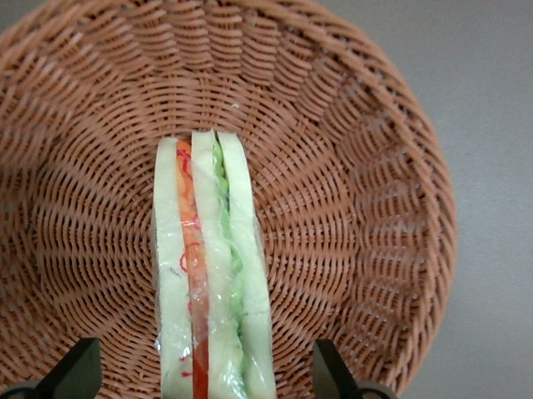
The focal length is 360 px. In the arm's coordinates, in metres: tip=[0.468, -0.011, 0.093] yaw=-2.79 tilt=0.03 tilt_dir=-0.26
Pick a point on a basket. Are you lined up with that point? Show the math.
Basket: pixel (46, 188)
Going straight down, the gripper lands at: (209, 345)
Gap right in the image ≈ -0.115 m
Gap up in the image ≈ 0.069 m
Image right, in the arm's axes = (cos(yaw), sin(yaw)) = (cos(-2.79), sin(-2.79)) = (-0.939, -0.344)
Image up, in the arm's axes = (-sin(yaw), cos(yaw)) = (0.344, -0.939)
Move = gap right * image right + gap up * image up = -0.115 * (-0.939, -0.344) + 0.069 * (0.344, -0.939) = (0.132, -0.025) m
Target = tip + move = (0.468, -0.011) + (0.132, -0.025) = (0.600, -0.036) m
Length of the move = sqrt(0.132^2 + (-0.025)^2) = 0.134 m
Lined up (within 0.02 m)? 0.134 >= 0.02, so no
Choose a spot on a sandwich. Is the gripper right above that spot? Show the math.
Sandwich: pixel (209, 299)
Going straight down, the gripper lands at: (209, 345)
Gap right in the image ≈ 0.002 m
Gap up in the image ≈ 0.025 m
Image right, in the arm's axes = (cos(yaw), sin(yaw)) = (cos(-2.79), sin(-2.79)) = (-0.939, -0.344)
Image up, in the arm's axes = (-sin(yaw), cos(yaw)) = (0.344, -0.939)
Move = gap right * image right + gap up * image up = 0.002 * (-0.939, -0.344) + 0.025 * (0.344, -0.939) = (0.007, -0.024) m
Target = tip + move = (0.468, -0.011) + (0.007, -0.024) = (0.475, -0.035) m
Length of the move = sqrt(0.007^2 + (-0.024)^2) = 0.025 m
Lined up (within 0.02 m)? 0.025 >= 0.02, so no
